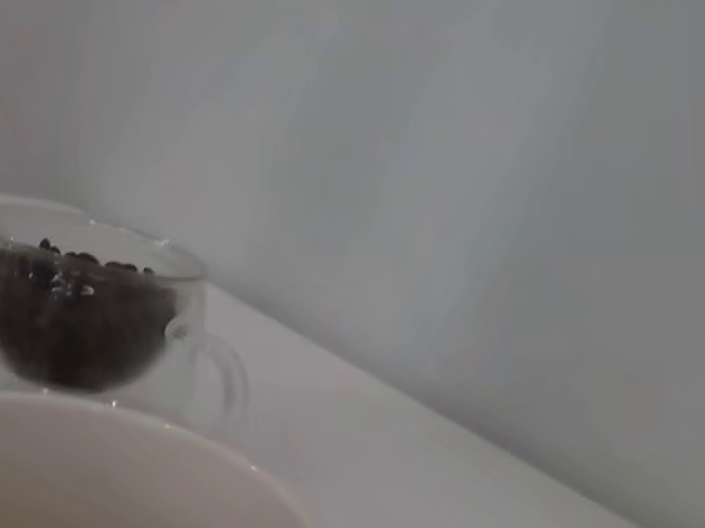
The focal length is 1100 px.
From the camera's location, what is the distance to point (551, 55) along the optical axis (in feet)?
1.830

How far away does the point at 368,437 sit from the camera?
0.526 meters

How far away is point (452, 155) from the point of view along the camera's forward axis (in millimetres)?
601

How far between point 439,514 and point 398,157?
23.2 cm

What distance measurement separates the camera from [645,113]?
1.720 feet

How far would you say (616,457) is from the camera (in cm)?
53.7

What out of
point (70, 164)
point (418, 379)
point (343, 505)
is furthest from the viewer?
point (70, 164)

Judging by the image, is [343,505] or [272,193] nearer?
[343,505]

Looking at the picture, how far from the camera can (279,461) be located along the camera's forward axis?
467mm

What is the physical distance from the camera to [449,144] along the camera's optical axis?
0.601 metres

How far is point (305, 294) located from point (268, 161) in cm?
9.1

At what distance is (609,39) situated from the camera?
1.759 ft

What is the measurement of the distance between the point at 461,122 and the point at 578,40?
0.257 ft

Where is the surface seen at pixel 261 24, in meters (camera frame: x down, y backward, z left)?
(-0.155, -0.707, 0.059)

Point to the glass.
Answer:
(81,310)

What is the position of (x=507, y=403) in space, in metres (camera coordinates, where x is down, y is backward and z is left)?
(0.072, -0.577, -0.079)

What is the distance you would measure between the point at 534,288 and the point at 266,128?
0.730 ft
